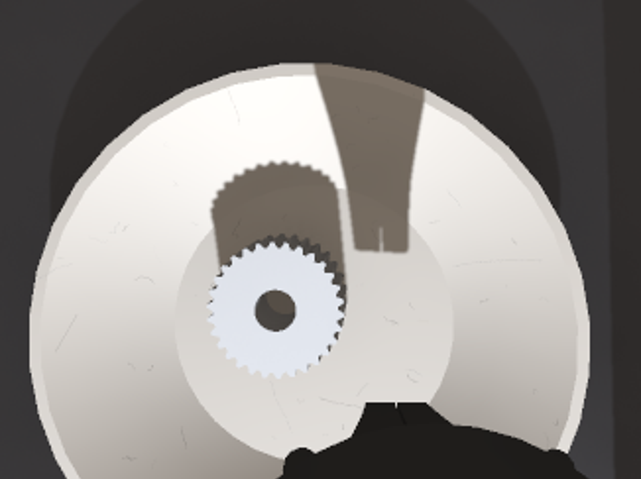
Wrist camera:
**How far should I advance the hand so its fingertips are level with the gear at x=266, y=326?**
12 millimeters.

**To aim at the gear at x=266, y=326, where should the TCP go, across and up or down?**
33 millimeters to the left; 19 millimeters up.

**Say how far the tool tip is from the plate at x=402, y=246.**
47 millimeters.

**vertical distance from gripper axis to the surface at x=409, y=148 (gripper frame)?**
65 millimeters up.

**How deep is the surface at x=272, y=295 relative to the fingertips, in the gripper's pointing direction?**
28 millimeters.

